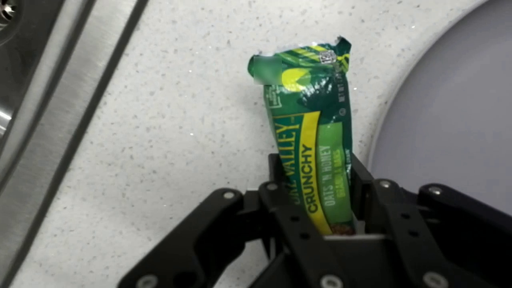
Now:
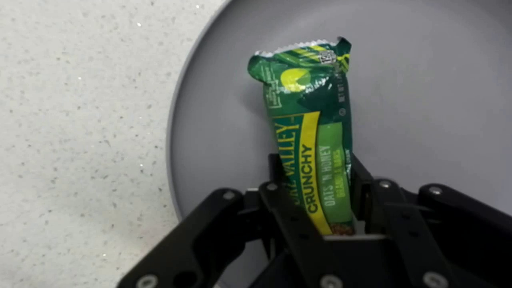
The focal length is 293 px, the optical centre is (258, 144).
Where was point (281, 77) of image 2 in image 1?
moved
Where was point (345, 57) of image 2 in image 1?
moved
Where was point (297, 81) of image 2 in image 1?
moved
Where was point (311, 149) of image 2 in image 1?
moved
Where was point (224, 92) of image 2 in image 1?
[410, 141]
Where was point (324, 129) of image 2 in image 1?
moved
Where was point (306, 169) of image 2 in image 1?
moved
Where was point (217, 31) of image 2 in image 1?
[406, 86]
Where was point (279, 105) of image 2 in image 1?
moved
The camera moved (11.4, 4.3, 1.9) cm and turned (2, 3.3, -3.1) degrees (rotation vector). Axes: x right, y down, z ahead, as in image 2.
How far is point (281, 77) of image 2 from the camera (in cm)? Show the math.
Same point in image 1: it moved, so can't triangulate
Depth: about 14.1 cm
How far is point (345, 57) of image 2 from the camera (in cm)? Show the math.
Same point in image 1: it moved, so can't triangulate
Depth: about 14.5 cm
